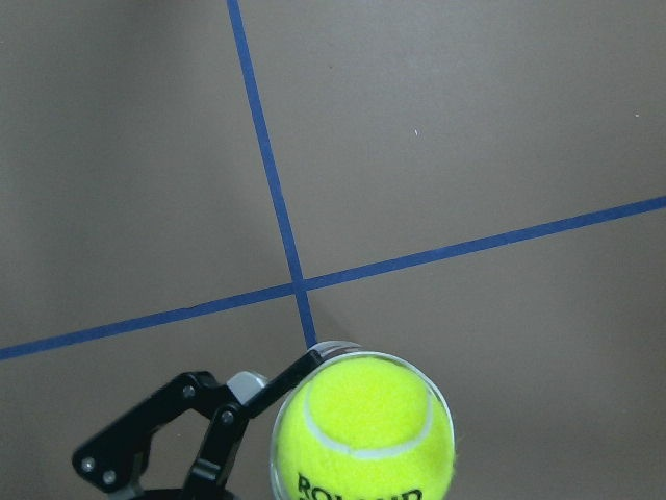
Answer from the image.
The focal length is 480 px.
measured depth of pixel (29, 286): 17 inches
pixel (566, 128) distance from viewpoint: 17 inches
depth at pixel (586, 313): 16 inches
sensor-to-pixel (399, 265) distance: 16 inches
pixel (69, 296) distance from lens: 17 inches
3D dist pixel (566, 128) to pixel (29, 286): 20 inches
